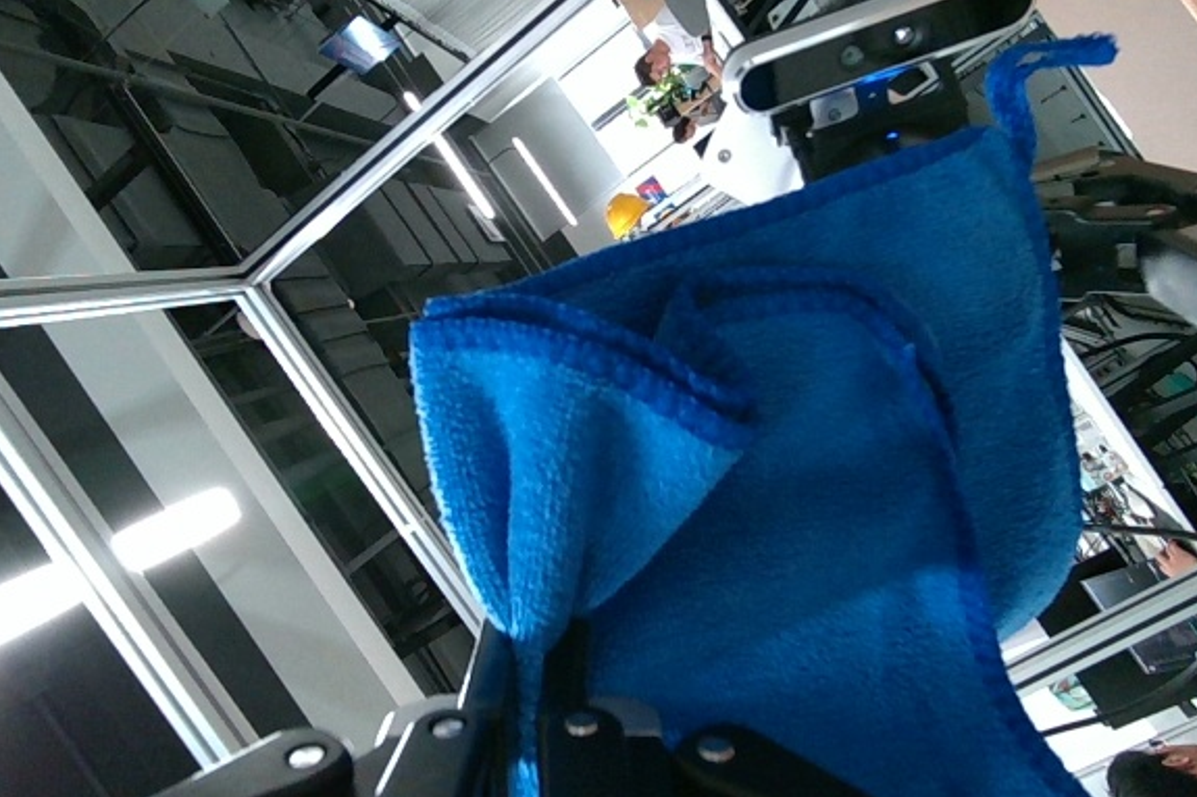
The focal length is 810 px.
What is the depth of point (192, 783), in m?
0.104
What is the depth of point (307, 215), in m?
1.137
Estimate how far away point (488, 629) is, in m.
0.152
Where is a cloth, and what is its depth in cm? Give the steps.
Position in the image: (792, 552)
Endpoints: (446, 531), (1075, 457)
Size in the image = √((1075 - 446)² + (531 - 457)²) = 633 px
True size ≈ 12.6 cm
Distance = focal length × true size / size in the image = 810 × 12.6 / 633 = 16.1 cm
